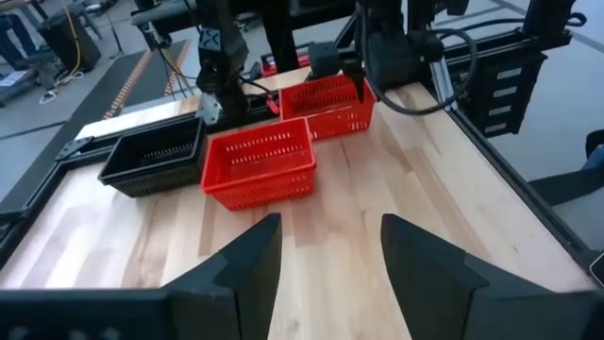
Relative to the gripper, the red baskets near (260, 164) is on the left.
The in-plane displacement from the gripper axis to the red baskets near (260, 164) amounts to 8.3 centimeters left and 10.0 centimeters down.
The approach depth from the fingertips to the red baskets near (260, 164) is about 36.9 centimeters.
